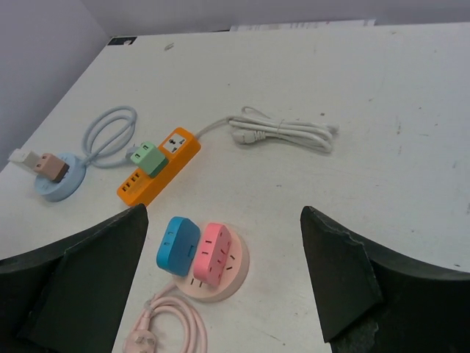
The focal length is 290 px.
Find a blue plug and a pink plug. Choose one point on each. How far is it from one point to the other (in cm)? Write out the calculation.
Blue plug: pixel (177, 250), depth ≈ 33.5 cm
Pink plug: pixel (216, 239), depth ≈ 31.4 cm
Difference across the image ≈ 5.0 cm
Depth difference = 33.5 − 31.4 = 2.1 cm
Straight-line distance = √(difference across the image² + depth difference²) = √(5.0² + 2.1²) = 5.4 cm
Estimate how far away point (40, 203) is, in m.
0.587
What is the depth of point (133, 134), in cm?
59.7
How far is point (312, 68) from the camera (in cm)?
51.9
